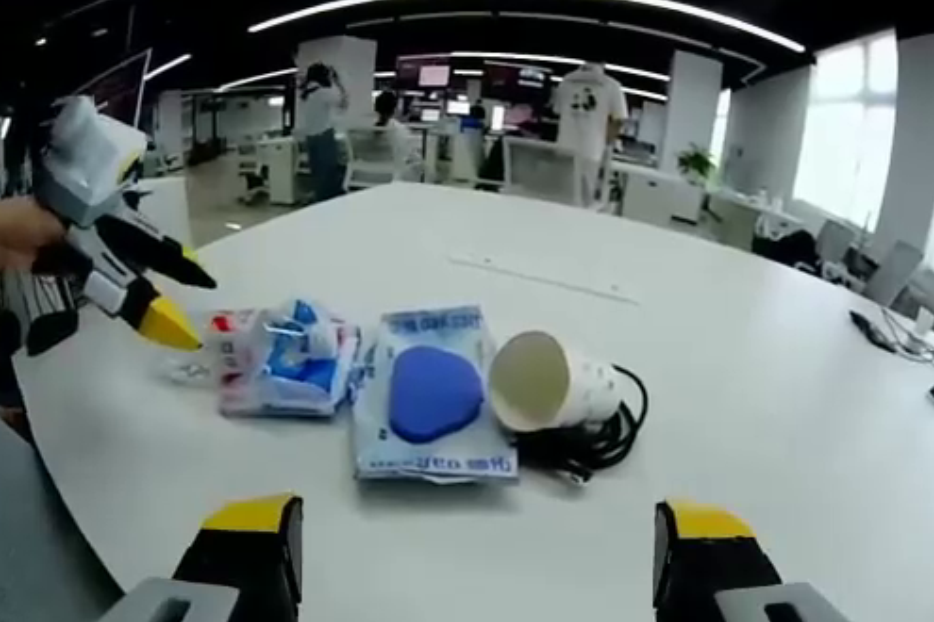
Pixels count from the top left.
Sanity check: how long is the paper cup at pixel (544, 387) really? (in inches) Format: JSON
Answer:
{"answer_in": 3.7}
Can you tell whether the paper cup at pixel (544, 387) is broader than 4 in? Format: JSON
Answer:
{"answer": false}
